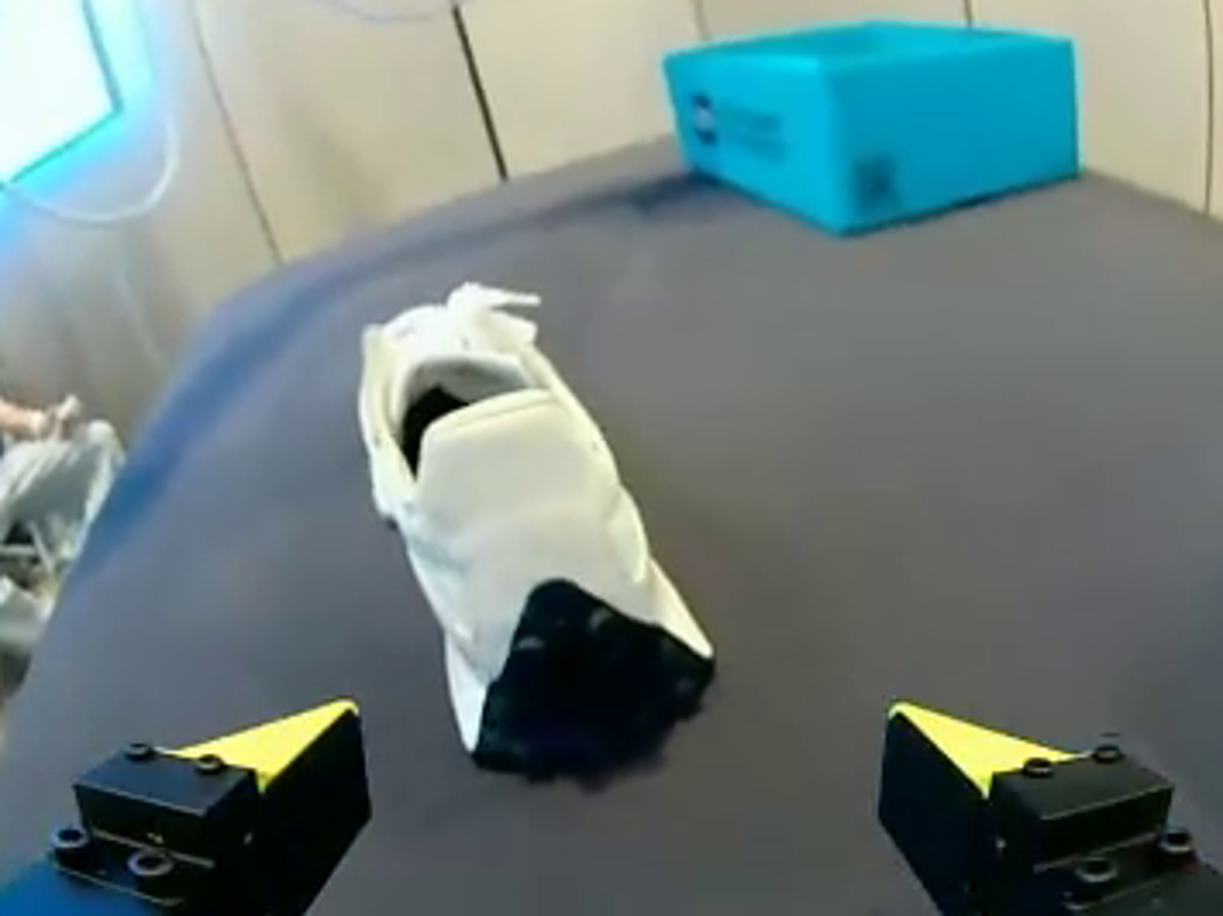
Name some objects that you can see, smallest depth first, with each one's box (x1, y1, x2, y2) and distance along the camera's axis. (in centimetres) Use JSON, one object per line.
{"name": "white shoe", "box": [358, 286, 713, 775], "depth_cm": 19.1}
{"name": "blue box", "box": [665, 21, 1078, 234], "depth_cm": 50.0}

